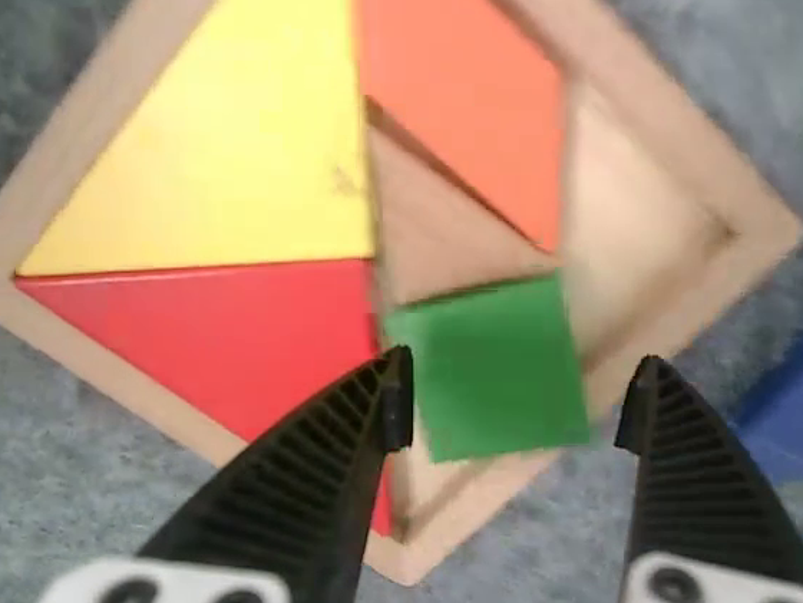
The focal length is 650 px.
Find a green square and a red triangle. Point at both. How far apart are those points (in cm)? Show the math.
Green square: pixel (495, 368), depth ≈ 14.4 cm
Red triangle: pixel (210, 326), depth ≈ 14.2 cm
Difference in the image plane ≈ 6.3 cm
Depth difference = 14.4 − 14.2 = 0.2 cm
Straight-line distance = √(difference in the image plane² + depth difference²) = √(6.3² + 0.2²) = 6.3 cm
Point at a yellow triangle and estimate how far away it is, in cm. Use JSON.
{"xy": [235, 165], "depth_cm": 13.1}
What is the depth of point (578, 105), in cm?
13.6
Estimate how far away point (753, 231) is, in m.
0.141
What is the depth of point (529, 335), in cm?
14.2
